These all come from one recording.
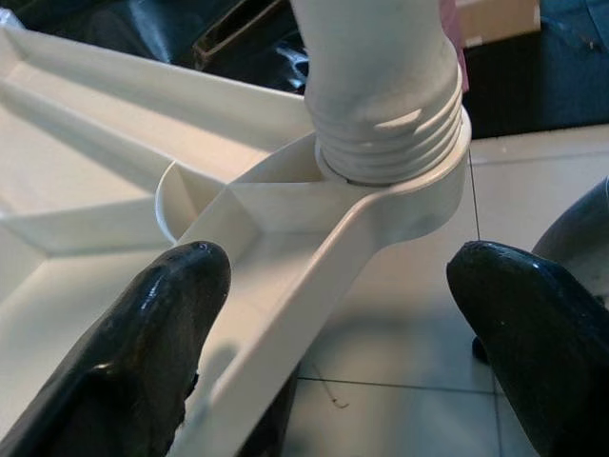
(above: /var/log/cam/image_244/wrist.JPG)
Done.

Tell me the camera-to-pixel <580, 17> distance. about 0.964 m
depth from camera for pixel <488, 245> about 0.090 m
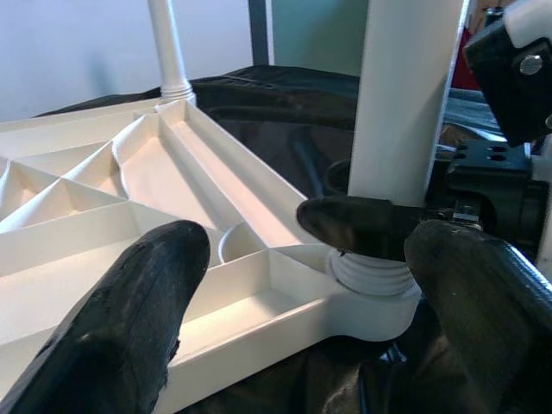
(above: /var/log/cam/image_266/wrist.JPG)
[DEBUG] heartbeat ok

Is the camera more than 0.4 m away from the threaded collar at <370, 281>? no
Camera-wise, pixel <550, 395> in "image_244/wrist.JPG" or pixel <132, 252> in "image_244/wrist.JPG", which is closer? pixel <550, 395> in "image_244/wrist.JPG"
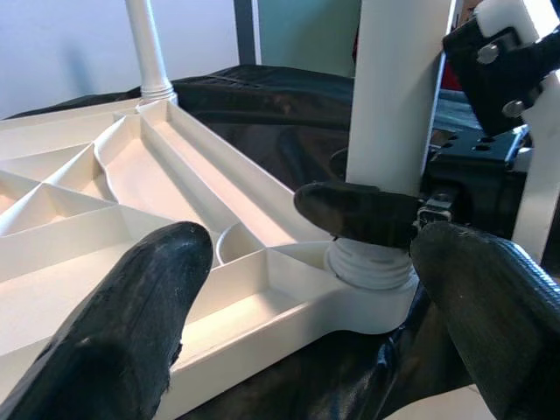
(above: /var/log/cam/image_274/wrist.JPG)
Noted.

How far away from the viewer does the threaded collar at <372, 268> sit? about 0.188 m
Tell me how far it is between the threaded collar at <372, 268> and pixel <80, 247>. about 0.193 m
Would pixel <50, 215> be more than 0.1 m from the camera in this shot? yes
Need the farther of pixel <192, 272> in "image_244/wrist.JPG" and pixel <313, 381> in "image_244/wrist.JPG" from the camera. pixel <313, 381> in "image_244/wrist.JPG"
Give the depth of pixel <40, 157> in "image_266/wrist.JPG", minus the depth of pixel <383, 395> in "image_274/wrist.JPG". 0.164 m
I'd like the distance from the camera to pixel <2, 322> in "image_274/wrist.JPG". about 0.194 m
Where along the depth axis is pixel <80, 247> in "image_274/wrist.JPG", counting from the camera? about 0.242 m
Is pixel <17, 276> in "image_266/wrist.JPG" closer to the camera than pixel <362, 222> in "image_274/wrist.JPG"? no
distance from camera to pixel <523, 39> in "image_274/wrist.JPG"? about 0.123 m
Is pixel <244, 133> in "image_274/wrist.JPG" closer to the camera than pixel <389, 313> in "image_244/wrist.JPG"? yes
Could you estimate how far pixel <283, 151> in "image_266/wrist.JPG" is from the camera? about 0.382 m
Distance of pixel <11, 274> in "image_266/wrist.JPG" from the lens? about 0.227 m
